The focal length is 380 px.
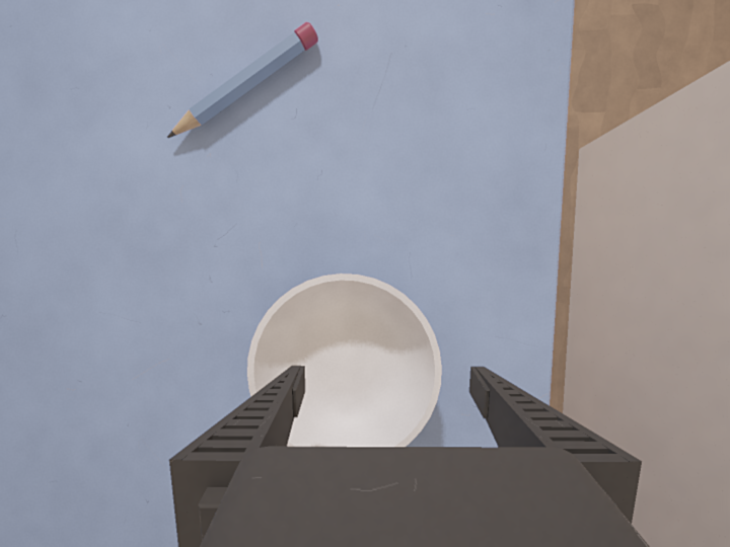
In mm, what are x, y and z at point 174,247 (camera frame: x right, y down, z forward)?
(-102, -14, 203)

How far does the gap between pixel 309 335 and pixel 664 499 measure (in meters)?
0.637

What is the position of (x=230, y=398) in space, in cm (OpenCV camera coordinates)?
(-7.2, 6.7, 20.3)

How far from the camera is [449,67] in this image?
200 mm

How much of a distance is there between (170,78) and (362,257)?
0.141 meters

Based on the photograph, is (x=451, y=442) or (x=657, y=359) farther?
(x=657, y=359)

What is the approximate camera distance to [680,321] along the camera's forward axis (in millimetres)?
527

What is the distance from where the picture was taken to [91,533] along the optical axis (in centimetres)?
20.4

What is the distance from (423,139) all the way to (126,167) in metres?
0.160

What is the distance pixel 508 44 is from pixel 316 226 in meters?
0.140

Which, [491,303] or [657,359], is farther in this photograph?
[657,359]

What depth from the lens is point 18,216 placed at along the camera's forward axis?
204mm

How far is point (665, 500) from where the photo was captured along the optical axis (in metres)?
0.535

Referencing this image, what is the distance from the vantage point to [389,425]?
18.6cm

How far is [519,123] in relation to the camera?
20.0 cm

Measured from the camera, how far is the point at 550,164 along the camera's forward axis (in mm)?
200

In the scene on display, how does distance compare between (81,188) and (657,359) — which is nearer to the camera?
(81,188)
